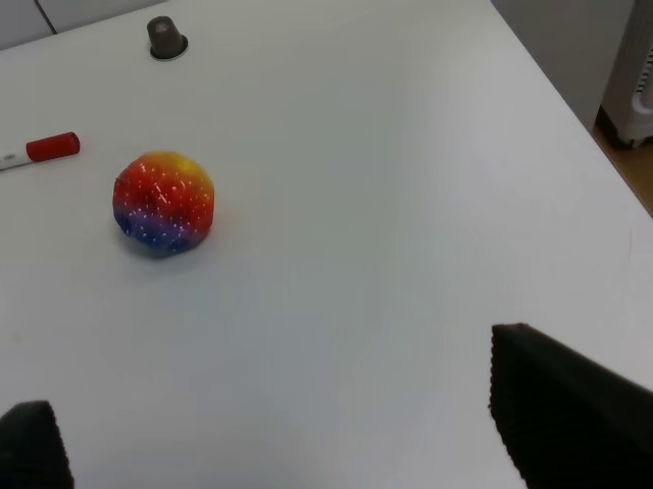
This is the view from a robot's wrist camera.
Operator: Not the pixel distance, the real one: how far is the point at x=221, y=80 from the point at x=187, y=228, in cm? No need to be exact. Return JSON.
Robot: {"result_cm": 19}
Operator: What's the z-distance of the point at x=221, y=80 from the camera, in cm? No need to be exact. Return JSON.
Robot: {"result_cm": 54}
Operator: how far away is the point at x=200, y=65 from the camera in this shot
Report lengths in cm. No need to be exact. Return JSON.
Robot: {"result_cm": 56}
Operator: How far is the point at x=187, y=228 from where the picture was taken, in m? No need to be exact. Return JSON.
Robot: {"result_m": 0.40}
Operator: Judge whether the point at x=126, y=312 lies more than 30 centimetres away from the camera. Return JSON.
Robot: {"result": true}
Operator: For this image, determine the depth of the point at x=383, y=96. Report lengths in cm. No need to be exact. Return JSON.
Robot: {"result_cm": 50}
